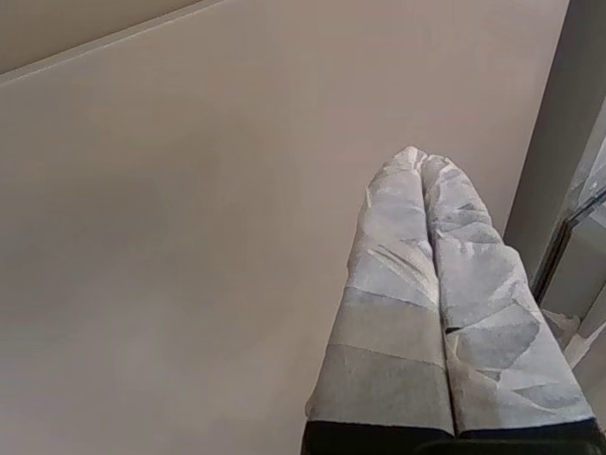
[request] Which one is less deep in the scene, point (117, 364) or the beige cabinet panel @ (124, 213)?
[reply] The beige cabinet panel @ (124, 213).
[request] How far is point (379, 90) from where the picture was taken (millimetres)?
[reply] 213 mm.
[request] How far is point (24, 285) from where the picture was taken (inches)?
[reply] Depth: 6.9 in.
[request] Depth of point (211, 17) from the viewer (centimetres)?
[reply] The camera is 15.6 cm from point (211, 17).
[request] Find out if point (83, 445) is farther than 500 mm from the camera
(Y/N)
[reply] N
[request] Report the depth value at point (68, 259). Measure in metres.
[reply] 0.178 m or so.
